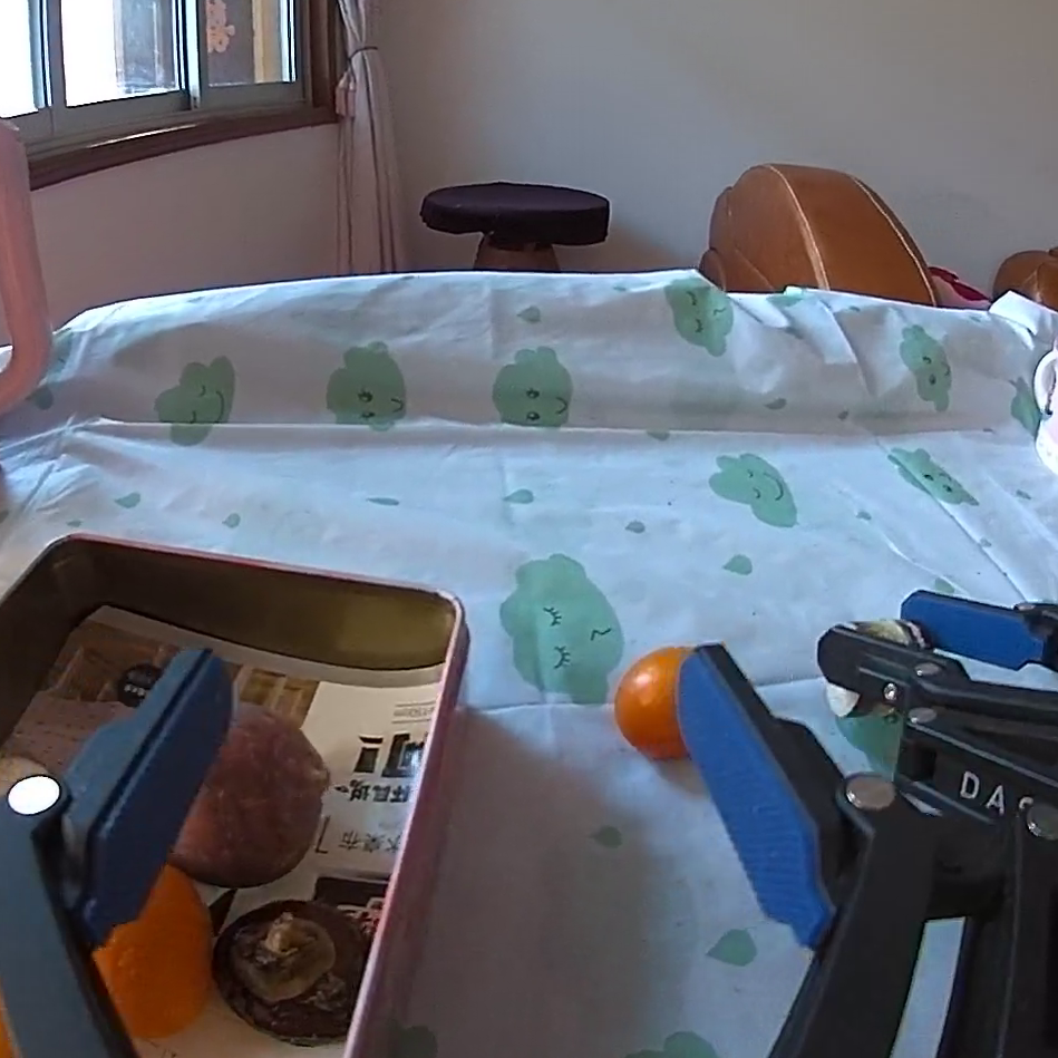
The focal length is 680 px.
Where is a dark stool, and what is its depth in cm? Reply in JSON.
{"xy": [517, 222], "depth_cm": 190.6}
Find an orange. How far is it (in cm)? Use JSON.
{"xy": [648, 689], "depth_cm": 18.8}
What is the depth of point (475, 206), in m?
1.93
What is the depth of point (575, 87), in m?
2.12
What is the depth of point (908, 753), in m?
0.11
